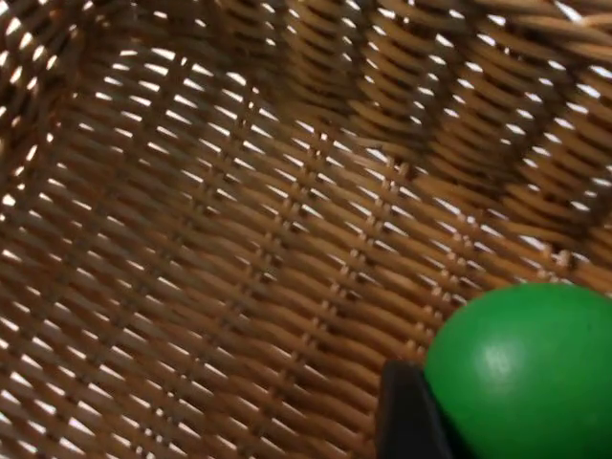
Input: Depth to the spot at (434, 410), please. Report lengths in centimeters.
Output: approx. 9.6 centimeters
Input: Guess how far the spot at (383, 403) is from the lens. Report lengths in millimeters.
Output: approx. 101 millimeters
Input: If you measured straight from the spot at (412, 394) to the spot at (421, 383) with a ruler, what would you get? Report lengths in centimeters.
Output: approx. 0.5 centimeters
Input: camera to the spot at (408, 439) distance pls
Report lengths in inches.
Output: approx. 3.5 inches
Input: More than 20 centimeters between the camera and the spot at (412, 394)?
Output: nope
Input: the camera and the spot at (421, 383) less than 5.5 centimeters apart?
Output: nope
